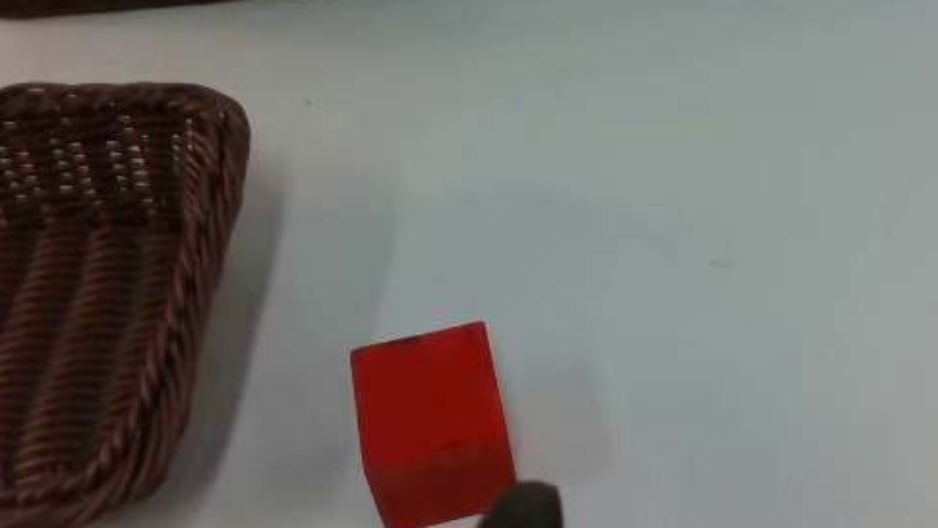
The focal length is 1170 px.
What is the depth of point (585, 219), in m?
0.512
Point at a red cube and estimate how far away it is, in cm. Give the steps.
Pixel: (434, 440)
Edges: (412, 338), (450, 519)
Apparent size = √((450 − 412)² + (519 − 338)²) = 185 px
Actual size ≈ 6.6 cm
Depth = focal length × actual size ÷ apparent size = 1170 × 6.6 ÷ 185 = 41.7 cm
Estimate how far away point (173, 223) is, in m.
0.503
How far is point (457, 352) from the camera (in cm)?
40.8
